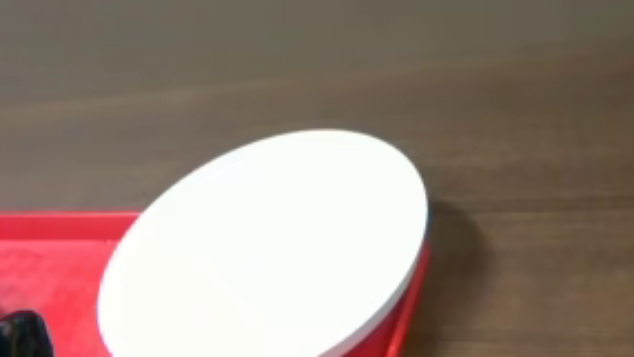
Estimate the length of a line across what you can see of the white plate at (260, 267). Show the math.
Actual span: about 17.6 cm
Opposite edges: (106, 344), (421, 187)
Span in the image = sqrt((421 - 106)^2 + (344 - 187)^2) = 352 px
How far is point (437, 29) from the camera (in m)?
0.62
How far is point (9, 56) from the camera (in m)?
0.73
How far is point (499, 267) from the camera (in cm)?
38.0
